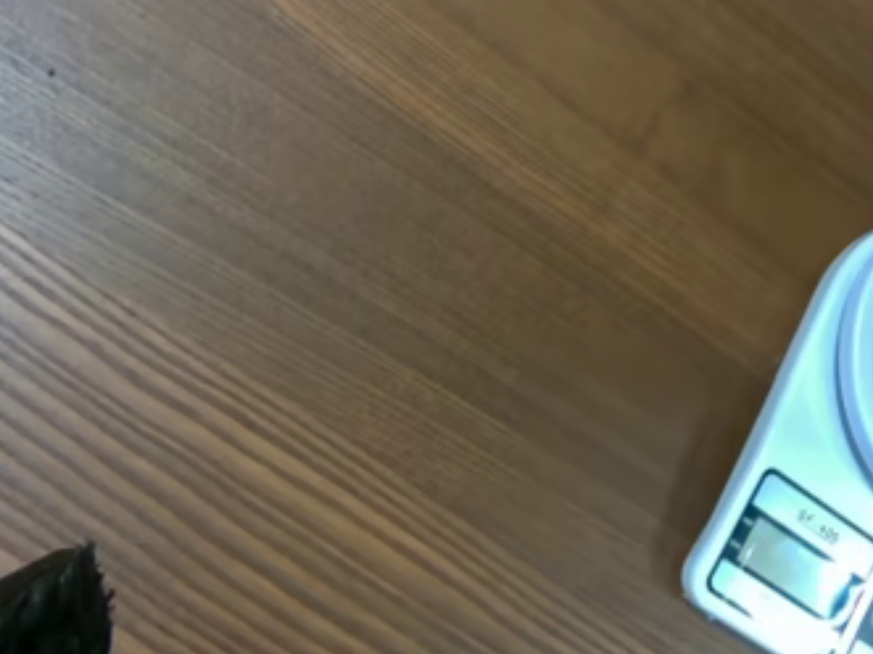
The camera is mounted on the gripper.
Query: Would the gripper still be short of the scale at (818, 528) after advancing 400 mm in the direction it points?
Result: No.
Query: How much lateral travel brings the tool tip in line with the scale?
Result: Probably 121 mm to the right.
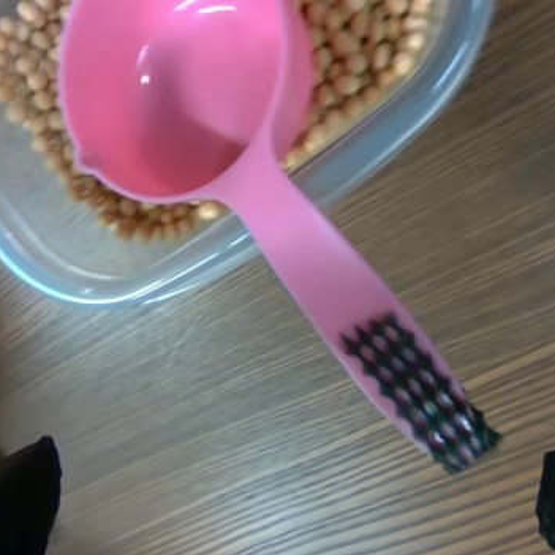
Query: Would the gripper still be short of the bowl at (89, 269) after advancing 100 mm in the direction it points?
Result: No.
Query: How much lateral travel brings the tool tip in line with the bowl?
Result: Probably 67 mm to the left.
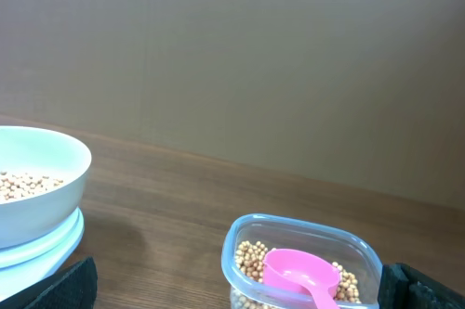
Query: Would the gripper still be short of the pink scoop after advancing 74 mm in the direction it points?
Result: Yes.
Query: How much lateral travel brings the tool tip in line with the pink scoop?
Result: Probably 56 mm to the right.
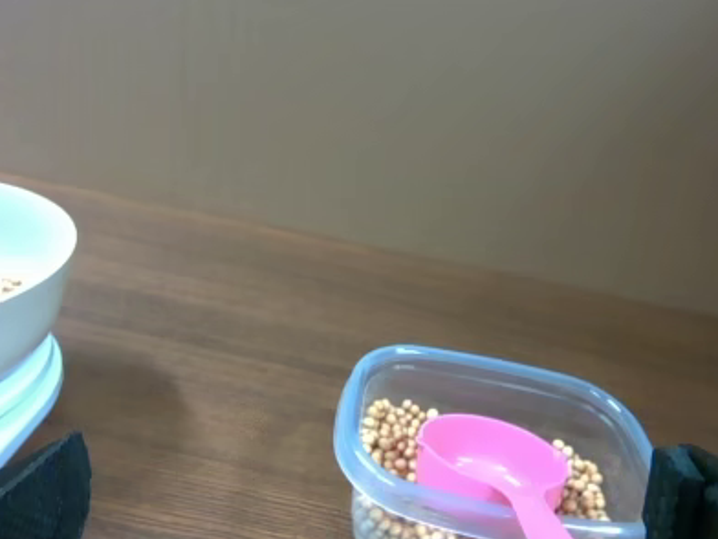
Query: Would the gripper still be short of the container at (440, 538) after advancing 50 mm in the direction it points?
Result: Yes.
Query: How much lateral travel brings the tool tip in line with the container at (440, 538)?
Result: Probably 27 mm to the right.
